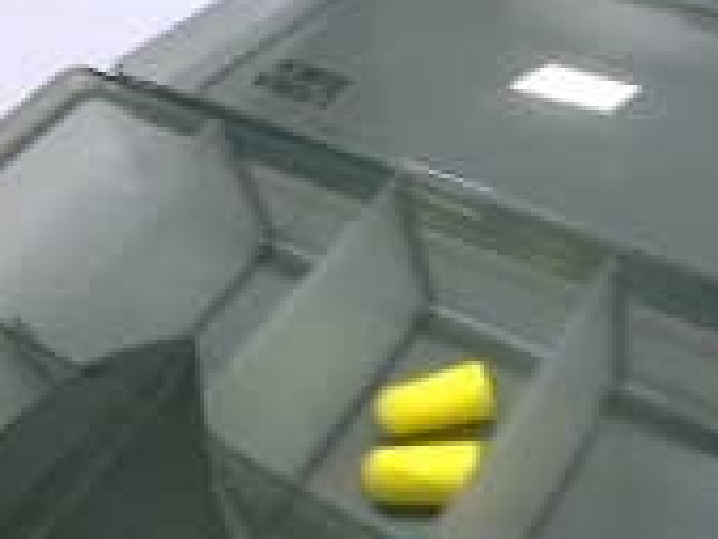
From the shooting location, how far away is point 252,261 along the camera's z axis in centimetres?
23.5

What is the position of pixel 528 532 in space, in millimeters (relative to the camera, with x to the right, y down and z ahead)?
(33, 50, 172)

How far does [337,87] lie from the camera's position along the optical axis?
25.6 centimetres

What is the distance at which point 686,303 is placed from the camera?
0.155m

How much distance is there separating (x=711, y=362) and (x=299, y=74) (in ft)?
0.444

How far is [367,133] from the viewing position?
0.256 meters

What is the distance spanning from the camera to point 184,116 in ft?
0.721

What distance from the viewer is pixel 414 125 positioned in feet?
0.841

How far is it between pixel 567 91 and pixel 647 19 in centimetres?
3.9

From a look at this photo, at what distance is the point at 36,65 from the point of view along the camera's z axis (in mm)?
321

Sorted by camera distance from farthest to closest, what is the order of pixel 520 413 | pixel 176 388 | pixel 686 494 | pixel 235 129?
pixel 235 129 → pixel 686 494 → pixel 520 413 → pixel 176 388

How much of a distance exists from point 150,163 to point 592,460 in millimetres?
143

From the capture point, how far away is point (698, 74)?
24.8 centimetres

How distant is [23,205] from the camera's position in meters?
0.239

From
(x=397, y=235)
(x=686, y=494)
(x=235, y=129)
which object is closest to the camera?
(x=686, y=494)

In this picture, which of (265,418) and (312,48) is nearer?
(265,418)

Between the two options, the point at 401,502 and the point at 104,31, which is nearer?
the point at 401,502

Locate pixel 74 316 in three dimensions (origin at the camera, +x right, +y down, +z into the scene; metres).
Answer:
(-0.056, 0.010, 0.197)

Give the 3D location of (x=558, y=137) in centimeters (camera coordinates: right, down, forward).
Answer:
(5.4, -3.5, 24.3)

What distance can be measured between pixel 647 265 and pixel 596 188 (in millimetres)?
74

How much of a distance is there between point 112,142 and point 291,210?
0.174 ft

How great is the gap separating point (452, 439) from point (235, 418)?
0.046 meters

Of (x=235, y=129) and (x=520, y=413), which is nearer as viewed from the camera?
(x=520, y=413)
